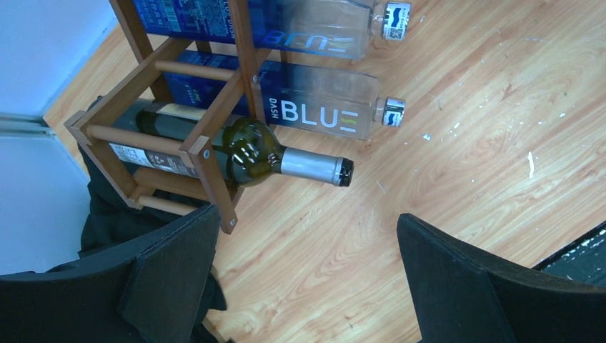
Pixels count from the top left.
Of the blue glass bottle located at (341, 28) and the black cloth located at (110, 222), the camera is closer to the blue glass bottle.
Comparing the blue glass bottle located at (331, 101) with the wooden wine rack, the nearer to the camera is the wooden wine rack.
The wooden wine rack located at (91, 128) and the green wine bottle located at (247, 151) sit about thirteen centimetres from each other.
